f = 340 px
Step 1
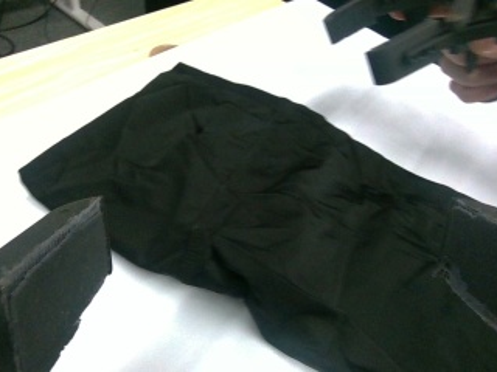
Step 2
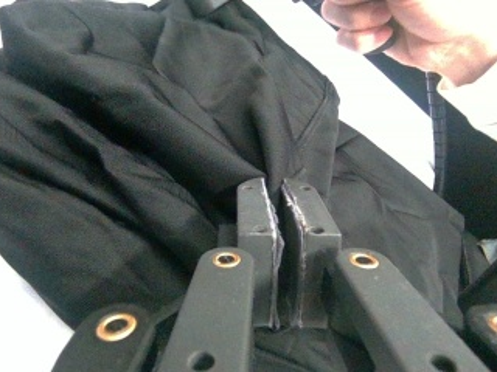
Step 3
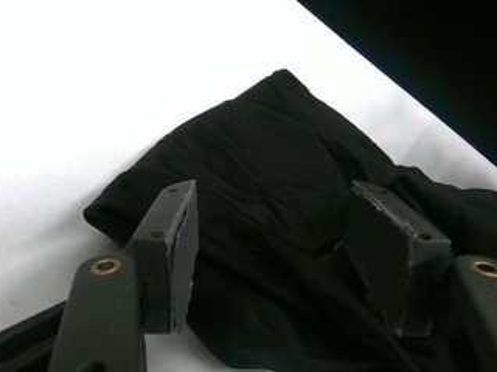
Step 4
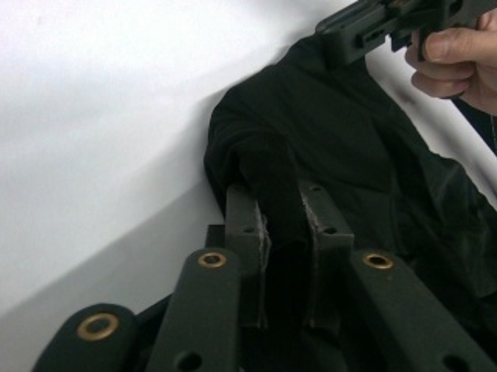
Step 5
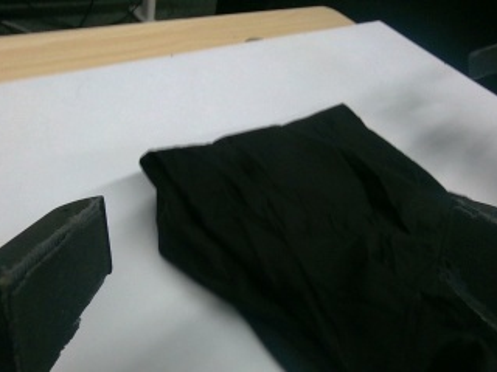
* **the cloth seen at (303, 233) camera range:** 20.2 cm
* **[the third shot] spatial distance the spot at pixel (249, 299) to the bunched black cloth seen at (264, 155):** 9.8 cm
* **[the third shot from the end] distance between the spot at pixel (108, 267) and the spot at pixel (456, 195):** 21.6 cm
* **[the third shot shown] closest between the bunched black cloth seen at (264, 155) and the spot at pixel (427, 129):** The bunched black cloth seen at (264, 155)
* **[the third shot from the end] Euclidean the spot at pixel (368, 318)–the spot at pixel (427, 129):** 33.0 cm
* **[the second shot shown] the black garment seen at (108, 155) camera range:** 10.2 cm
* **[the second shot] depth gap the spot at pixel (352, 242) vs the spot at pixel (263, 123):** 2.4 cm
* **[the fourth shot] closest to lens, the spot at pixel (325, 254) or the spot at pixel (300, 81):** The spot at pixel (325, 254)
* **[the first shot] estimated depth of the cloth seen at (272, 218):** 21.2 cm
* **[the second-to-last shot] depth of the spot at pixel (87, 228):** 8.6 cm
